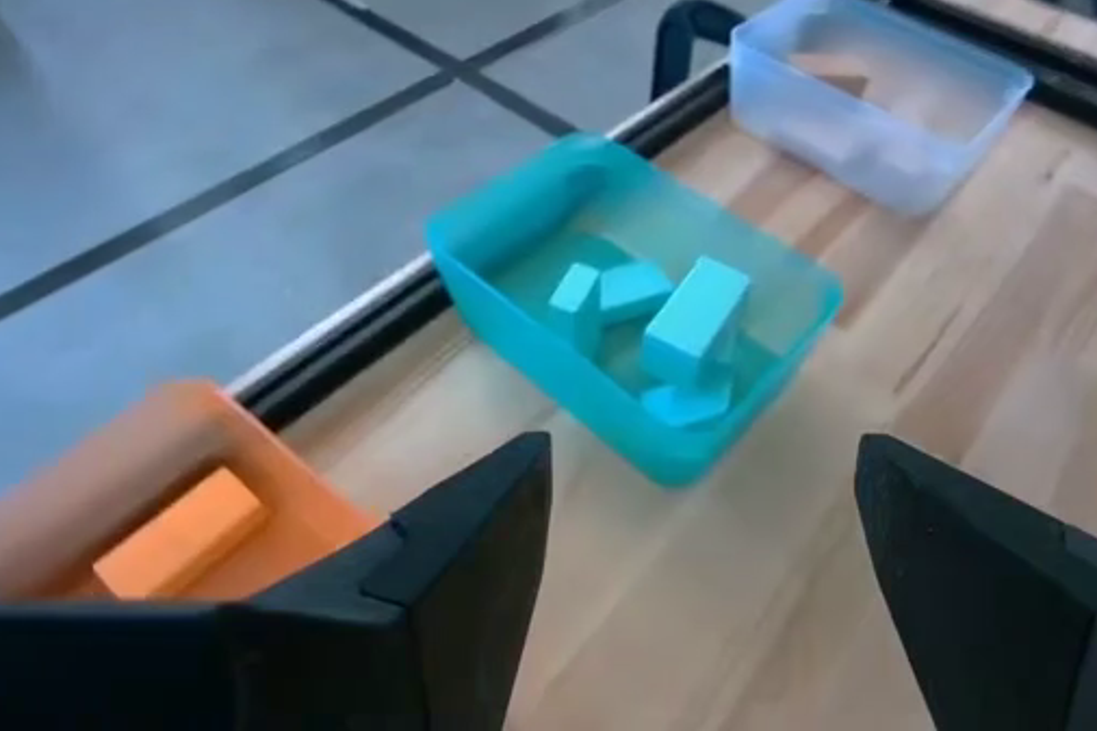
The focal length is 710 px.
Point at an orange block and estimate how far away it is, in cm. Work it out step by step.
Position in the image: (202, 526)
Edges: (160, 514), (203, 571)
Apparent size = sqrt((203 - 160)^2 + (571 - 514)^2) = 71 px
Actual size ≈ 3.1 cm
Distance from the camera = focal length * actual size / apparent size = 710 * 3.1 / 71 = 31.0 cm
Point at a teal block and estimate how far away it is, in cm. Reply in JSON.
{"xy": [636, 285], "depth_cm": 40.5}
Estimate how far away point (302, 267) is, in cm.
151.8
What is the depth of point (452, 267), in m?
0.343
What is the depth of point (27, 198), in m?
1.603
